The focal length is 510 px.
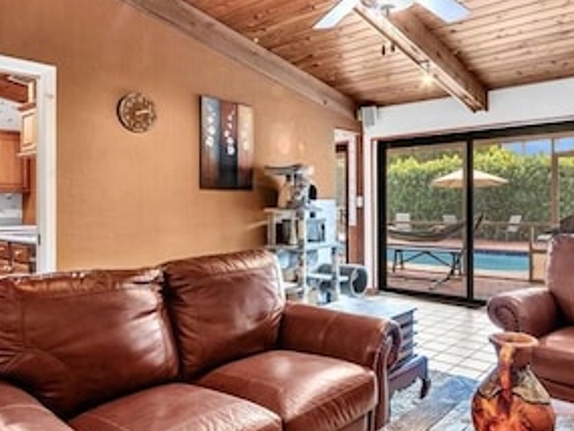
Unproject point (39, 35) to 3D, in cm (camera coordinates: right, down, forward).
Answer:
(-161, -119, 353)

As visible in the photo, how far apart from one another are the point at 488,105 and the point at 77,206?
4089 millimetres

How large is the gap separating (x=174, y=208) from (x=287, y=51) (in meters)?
1.91

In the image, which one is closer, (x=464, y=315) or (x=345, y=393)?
(x=345, y=393)

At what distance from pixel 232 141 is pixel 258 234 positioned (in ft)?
3.07

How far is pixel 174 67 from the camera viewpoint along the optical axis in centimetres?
427

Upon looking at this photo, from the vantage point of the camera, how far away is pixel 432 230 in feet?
19.8

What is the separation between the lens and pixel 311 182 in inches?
200

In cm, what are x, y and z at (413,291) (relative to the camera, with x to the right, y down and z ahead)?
(161, 94, 625)

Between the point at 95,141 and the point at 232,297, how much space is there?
6.60 feet

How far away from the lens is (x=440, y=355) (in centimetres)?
391

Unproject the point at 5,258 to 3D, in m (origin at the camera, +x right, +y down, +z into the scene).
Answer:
(-3.01, 0.46, 5.83)

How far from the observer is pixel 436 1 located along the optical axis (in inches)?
103

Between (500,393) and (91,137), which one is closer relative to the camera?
(500,393)

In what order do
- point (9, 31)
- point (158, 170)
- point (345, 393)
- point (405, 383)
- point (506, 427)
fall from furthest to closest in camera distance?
point (158, 170) > point (9, 31) > point (405, 383) > point (345, 393) > point (506, 427)

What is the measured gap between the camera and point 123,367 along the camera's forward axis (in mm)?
2022

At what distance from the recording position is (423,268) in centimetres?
629

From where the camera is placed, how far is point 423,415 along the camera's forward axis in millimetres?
1783

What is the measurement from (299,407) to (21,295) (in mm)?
1080

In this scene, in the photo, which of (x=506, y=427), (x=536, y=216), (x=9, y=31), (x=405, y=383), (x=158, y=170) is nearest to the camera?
(x=506, y=427)

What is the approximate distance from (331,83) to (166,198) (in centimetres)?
253

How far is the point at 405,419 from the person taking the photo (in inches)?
69.3

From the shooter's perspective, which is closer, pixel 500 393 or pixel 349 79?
pixel 500 393
